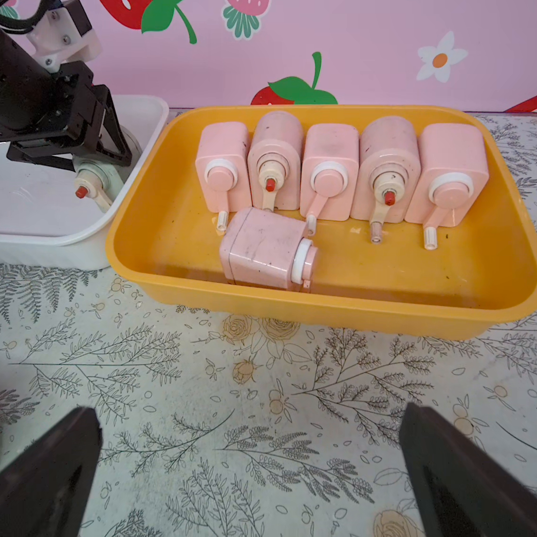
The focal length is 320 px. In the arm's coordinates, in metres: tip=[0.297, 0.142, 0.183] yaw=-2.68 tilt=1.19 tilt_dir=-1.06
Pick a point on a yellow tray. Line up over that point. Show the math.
Yellow tray: pixel (394, 286)
Going straight down, the gripper lands at: (280, 497)
Offset right in the picture ≈ 0.120 m
Offset up in the picture ≈ 0.154 m
Picture right, in the arm's axes = (cos(yaw), sin(yaw)) = (cos(-2.68), sin(-2.68)) = (-0.895, -0.445)
Picture up, in the arm's axes = (-sin(yaw), cos(yaw)) = (0.445, -0.895)
Move = offset right × picture right + offset up × picture up = 0.120 × (-0.895, -0.445) + 0.154 × (0.445, -0.895) = (-0.039, -0.191) m
Goal = tip + move = (0.297, 0.142) + (-0.039, -0.191) = (0.258, -0.049) m
Distance to move = √((-0.039)² + (-0.191)²) = 0.195 m
Lined up to begin with (within 0.02 m)? 0.195 ≥ 0.02, so no
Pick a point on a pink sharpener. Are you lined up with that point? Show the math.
Pink sharpener: pixel (268, 255)
Going straight down, the gripper lands at: (280, 497)
Offset right in the picture ≈ 0.003 m
Offset up in the picture ≈ 0.135 m
Picture right, in the arm's axes = (cos(yaw), sin(yaw)) = (cos(-2.68), sin(-2.68)) = (-0.895, -0.445)
Picture up, in the arm's axes = (-sin(yaw), cos(yaw)) = (0.445, -0.895)
Move = offset right × picture right + offset up × picture up = 0.003 × (-0.895, -0.445) + 0.135 × (0.445, -0.895) = (0.057, -0.122) m
Goal = tip + move = (0.297, 0.142) + (0.057, -0.122) = (0.354, 0.020) m
Distance to move = √(0.057² + (-0.122)²) = 0.135 m
Lined up (within 0.02 m)? 0.135 ≥ 0.02, so no
